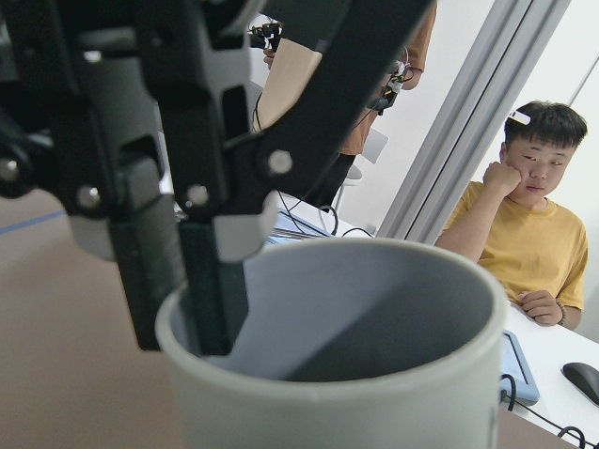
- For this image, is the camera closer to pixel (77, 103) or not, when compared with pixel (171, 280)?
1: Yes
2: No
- 1
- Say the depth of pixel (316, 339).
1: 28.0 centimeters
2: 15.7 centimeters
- 2
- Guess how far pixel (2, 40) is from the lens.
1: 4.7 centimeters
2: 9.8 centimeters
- 2
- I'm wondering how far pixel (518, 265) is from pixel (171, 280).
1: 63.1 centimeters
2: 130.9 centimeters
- 2
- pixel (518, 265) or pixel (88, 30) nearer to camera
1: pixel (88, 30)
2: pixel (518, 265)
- 1
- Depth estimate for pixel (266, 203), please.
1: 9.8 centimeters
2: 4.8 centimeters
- 1
